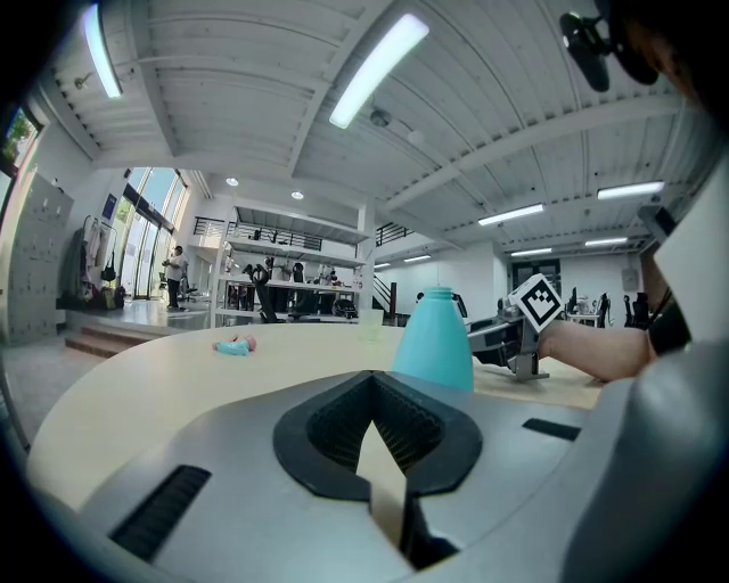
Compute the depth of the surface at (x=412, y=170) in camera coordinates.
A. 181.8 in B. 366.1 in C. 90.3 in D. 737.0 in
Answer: C. 90.3 in
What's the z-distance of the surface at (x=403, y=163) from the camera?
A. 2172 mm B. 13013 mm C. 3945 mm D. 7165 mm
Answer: A. 2172 mm
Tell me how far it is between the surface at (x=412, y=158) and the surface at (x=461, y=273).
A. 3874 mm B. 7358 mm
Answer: A. 3874 mm
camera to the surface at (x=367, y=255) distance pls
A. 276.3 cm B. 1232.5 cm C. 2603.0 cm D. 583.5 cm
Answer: A. 276.3 cm
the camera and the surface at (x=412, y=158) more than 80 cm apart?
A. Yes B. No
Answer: A. Yes
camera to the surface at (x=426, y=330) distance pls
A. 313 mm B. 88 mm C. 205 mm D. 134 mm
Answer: D. 134 mm
